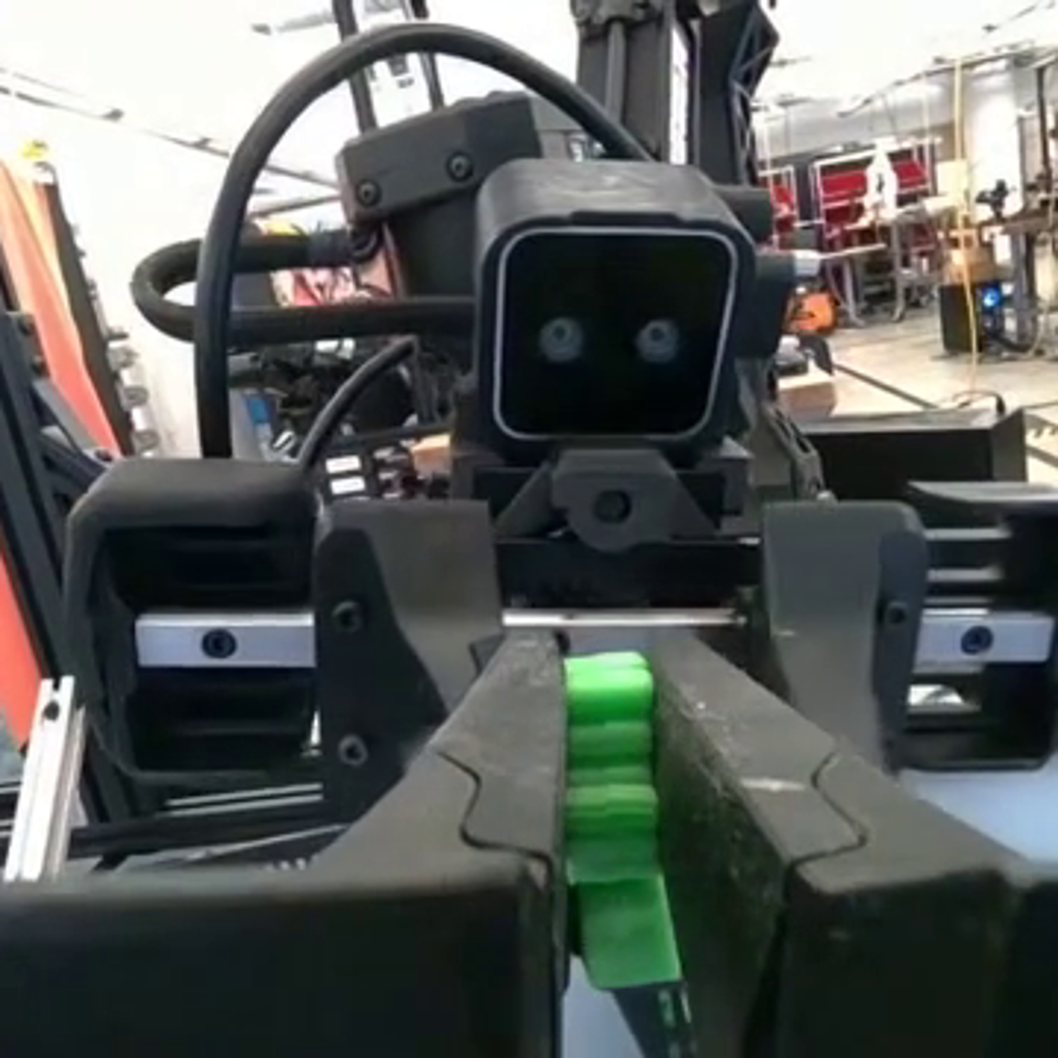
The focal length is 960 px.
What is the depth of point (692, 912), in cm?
8.4
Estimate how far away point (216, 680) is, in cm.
17.2
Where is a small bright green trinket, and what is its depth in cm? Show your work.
Location: (606, 780)
Edges: (599, 655), (630, 986)
Size in pixels = sqrt((630 - 599)^2 + (986 - 655)^2) = 332 px
Physical size ≈ 3.5 cm
Depth = focal length * physical size / size in pixels = 960 * 3.5 / 332 = 10.1 cm
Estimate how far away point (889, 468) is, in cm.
221.7
